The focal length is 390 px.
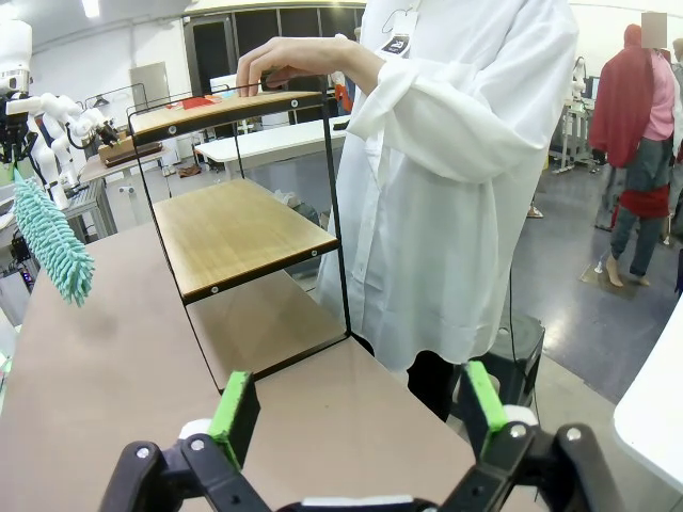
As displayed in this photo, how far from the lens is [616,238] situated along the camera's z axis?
1814mm

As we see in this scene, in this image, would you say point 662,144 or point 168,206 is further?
point 662,144

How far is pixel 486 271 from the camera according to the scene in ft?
1.62

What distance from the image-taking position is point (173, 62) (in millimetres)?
4922

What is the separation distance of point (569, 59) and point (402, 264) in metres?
0.35

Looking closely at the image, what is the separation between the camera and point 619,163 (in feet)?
5.23

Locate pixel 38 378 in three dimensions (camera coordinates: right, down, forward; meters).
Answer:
(-0.530, 0.199, 0.502)

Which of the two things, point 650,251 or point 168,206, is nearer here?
point 168,206

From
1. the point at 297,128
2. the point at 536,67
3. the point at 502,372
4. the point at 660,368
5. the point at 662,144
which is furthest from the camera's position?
the point at 297,128

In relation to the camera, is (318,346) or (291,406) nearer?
(291,406)

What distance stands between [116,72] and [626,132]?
6016 millimetres

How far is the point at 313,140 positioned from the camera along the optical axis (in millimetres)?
1919

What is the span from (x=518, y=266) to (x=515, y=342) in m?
1.23

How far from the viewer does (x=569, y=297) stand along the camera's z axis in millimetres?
1867

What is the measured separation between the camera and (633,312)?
1.66m

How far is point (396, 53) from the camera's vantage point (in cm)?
50.2

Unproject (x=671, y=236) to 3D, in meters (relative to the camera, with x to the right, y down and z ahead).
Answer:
(2.567, -0.219, 2.186)

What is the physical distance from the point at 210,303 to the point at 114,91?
5623mm

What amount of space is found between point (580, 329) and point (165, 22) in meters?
6.24

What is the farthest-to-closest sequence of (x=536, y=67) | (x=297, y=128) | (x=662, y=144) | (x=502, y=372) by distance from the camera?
(x=297, y=128), (x=662, y=144), (x=502, y=372), (x=536, y=67)

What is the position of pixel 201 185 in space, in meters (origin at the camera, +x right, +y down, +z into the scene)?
(-1.719, -0.972, 4.425)

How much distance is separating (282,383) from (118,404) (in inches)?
9.66

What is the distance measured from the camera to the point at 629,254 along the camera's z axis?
7.020 ft
